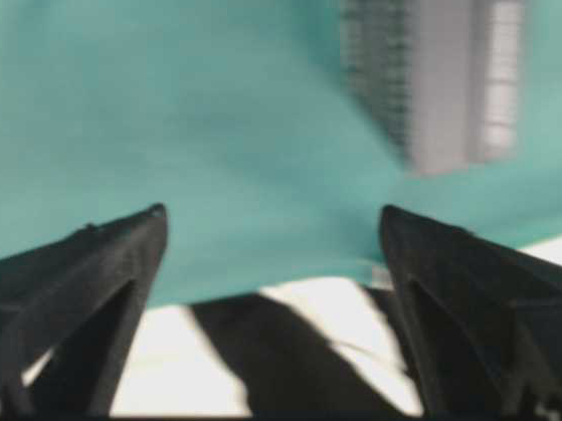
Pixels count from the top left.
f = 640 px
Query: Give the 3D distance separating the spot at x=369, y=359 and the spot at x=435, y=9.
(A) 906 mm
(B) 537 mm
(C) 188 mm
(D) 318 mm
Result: (D)
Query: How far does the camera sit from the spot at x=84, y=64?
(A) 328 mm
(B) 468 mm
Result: (A)
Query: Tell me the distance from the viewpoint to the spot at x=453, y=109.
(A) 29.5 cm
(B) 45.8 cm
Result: (A)
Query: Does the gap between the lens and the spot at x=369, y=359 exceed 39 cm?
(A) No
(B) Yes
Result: (B)
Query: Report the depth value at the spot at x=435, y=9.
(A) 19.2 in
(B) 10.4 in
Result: (B)
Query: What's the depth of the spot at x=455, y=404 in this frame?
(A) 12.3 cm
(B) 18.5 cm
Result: (A)
